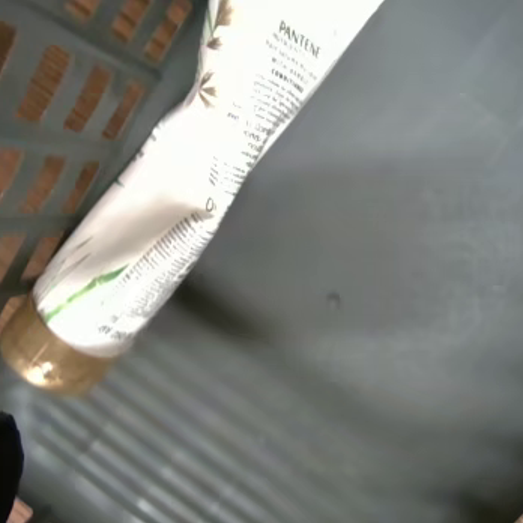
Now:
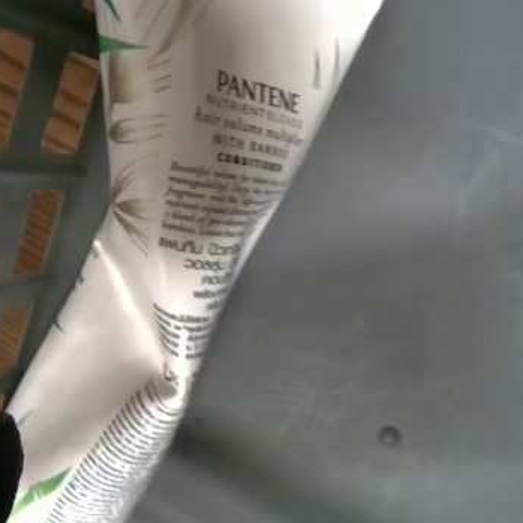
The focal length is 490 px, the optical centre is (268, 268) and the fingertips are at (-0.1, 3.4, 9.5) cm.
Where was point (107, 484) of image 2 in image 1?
[152, 278]
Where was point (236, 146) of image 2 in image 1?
[282, 67]
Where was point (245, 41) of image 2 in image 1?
[298, 7]
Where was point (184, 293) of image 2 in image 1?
[235, 150]
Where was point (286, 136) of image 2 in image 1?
[309, 71]
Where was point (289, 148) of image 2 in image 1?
[309, 79]
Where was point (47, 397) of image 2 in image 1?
[110, 222]
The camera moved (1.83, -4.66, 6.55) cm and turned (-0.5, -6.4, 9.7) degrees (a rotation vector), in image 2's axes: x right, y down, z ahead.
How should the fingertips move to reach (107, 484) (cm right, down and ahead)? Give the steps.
In image 1: (152, 278)
Lens distortion: small
With the camera's turn undone = (152, 278) rotated by (0.5, 6.4, -9.7) degrees = (211, 288)
Shift in y = 288 - 484 = -196 px
Pixels from centre = 288 - 268 = 20 px
Depth = (focal length × move down - pixels from centre × move ahead) / shift = (490 × (-4.66) - 20 × 6.55) / (-196) = (-2283.4 - 131) / (-196) = -2414.4 / (-196) = 12.3 cm
Right of the camera = (x - centre x) × depth / focal length = (107 - 268) × 12.3 / 490 = -4.0 cm
Down from the camera = (y - centre y) × depth / focal length = (484 - 268) × 12.3 / 490 = 5.4 cm
From the fingertips = (right, down, depth) - fingertips = (-4.0, 5.4, 12.3) - (-0.1, 3.4, 9.5) = (-3.9, 2.0, 2.8) cm
Would the fingertips close on that exact spot? no
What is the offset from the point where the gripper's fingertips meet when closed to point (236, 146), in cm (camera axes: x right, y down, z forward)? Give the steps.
In image 1: (282, 67)
Lens distortion: small
With the camera's turn undone = (282, 67) rotated by (0.5, 6.4, -9.7) degrees = (302, 57)
Shift in y = 57 - 146 = -89 px
Pixels from centre = 57 - 268 = -211 px
Depth = (focal length × move down - pixels from centre × move ahead) / shift = (490 × (-4.66) - (-211) × 6.55) / (-89) = (-2283.4 - (-1382.05)) / (-89) = -901.35 / (-89) = 10.1 cm
Right of the camera = (x - centre x) × depth / focal length = (236 - 268) × 10.1 / 490 = -0.7 cm
Down from the camera = (y - centre y) × depth / focal length = (146 - 268) × 10.1 / 490 = -2.5 cm
From the fingertips = (right, down, depth) - fingertips = (-0.7, -2.5, 10.1) - (-0.1, 3.4, 9.5) = (-0.6, -5.9, 0.6) cm
Would the fingertips close on that exact spot? no
